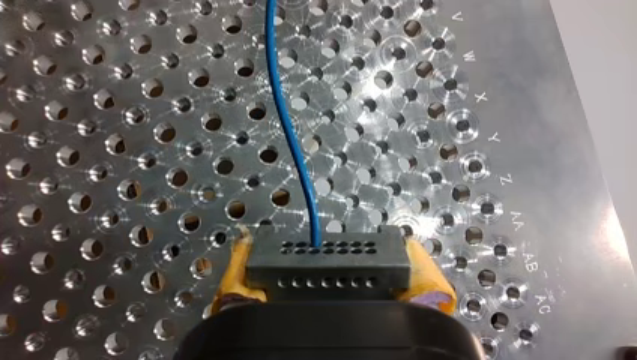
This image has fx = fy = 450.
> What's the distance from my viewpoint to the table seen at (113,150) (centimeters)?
About 19.3 cm.
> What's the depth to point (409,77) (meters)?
About 0.210 m.
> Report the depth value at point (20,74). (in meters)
About 0.189 m.
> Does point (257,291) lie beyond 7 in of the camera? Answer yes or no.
No.
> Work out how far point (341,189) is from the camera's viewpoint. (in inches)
About 7.9 in.
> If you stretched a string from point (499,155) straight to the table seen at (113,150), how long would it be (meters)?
About 0.172 m.
